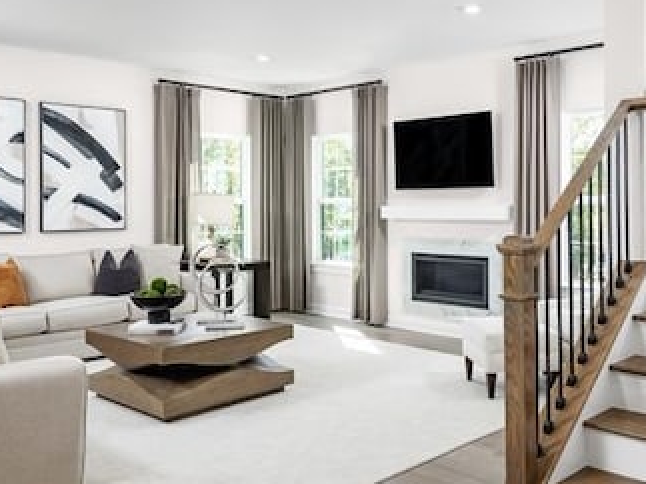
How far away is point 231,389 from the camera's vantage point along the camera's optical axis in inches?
175

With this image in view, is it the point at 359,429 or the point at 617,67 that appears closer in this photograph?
the point at 617,67

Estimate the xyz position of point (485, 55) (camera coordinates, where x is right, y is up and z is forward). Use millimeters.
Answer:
(1515, 1744, 6269)

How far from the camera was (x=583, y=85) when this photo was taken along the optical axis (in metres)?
5.51

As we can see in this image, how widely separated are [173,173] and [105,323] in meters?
1.93

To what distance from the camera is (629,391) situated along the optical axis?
285 centimetres

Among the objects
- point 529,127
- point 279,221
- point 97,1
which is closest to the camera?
point 97,1

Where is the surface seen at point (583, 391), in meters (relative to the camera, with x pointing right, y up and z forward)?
(1.06, -0.60, 2.76)

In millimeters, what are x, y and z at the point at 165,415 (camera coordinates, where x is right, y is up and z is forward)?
(-894, -990, 4168)

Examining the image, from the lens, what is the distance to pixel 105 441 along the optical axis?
3906mm

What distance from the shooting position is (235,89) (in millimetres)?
7856

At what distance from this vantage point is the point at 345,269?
25.9 ft

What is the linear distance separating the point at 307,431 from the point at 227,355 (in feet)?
2.56

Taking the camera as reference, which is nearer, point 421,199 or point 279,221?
point 421,199

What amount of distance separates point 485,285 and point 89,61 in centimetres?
423

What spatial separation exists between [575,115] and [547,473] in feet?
12.7

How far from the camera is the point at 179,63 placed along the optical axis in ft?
22.4

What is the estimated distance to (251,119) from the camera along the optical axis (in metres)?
8.02

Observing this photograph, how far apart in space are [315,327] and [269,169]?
203 cm

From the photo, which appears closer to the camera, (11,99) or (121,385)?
(121,385)

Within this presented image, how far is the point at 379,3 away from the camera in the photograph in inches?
185

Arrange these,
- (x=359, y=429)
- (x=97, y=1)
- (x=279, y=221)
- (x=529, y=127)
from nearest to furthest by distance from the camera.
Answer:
1. (x=359, y=429)
2. (x=97, y=1)
3. (x=529, y=127)
4. (x=279, y=221)

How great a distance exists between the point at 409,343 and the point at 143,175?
10.1 ft
